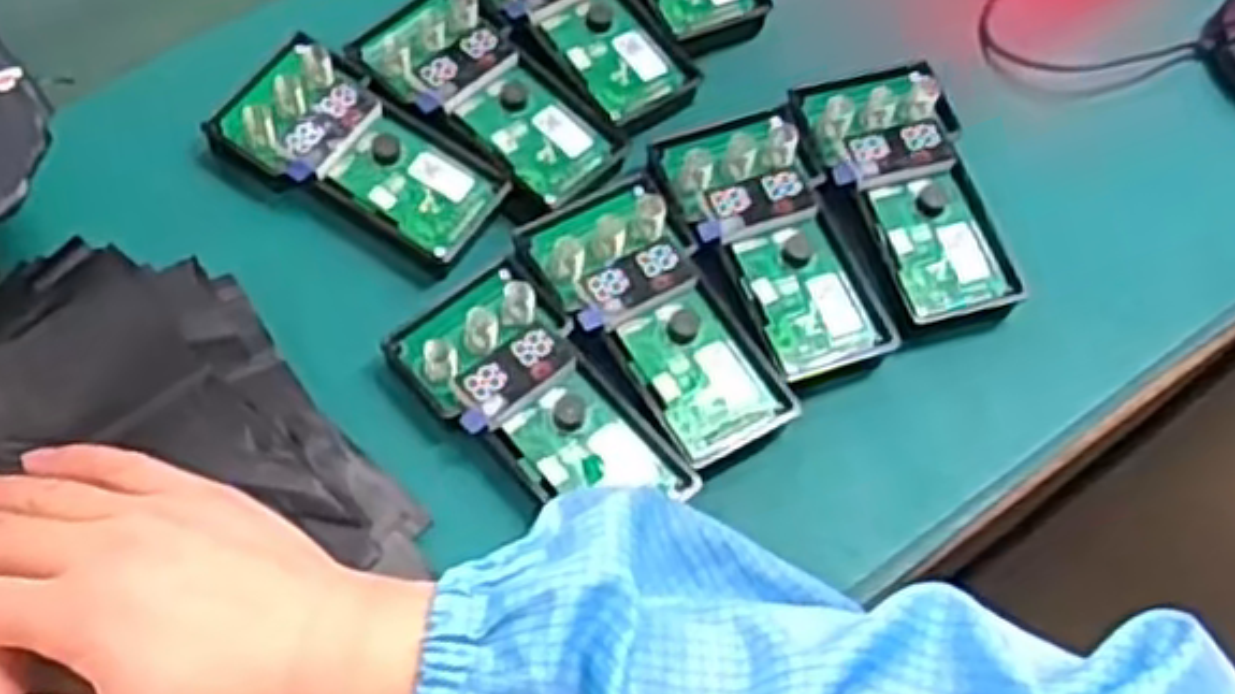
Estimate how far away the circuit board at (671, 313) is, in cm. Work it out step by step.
Edges: (576, 200), (740, 454)
Real size ≈ 11.4 cm
Size in pixels = √((740 - 576)² + (454 - 200)²) = 302 px
Focal length ≈ 1350 px
Distance = focal length · real size / size in pixels = 1350 · 11.4 / 302 = 51.0 cm
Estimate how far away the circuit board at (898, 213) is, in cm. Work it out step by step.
Edges: (856, 77), (958, 326)
Real size ≈ 10.8 cm
Size in pixels = √((958 - 856)² + (326 - 77)²) = 269 px
Distance = focal length · real size / size in pixels = 1350 · 10.8 / 269 = 54.2 cm
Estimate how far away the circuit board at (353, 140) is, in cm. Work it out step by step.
Edges: (244, 84), (464, 252)
Real size ≈ 11.2 cm
Size in pixels = √((464 - 244)² + (252 - 84)²) = 277 px
Distance = focal length · real size / size in pixels = 1350 · 11.2 / 277 = 54.6 cm
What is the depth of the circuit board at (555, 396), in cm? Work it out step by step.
Edges: (491, 268), (684, 495)
Real size ≈ 10.8 cm
Size in pixels = √((684 - 491)² + (495 - 268)²) = 298 px
Distance = focal length · real size / size in pixels = 1350 · 10.8 / 298 = 48.9 cm
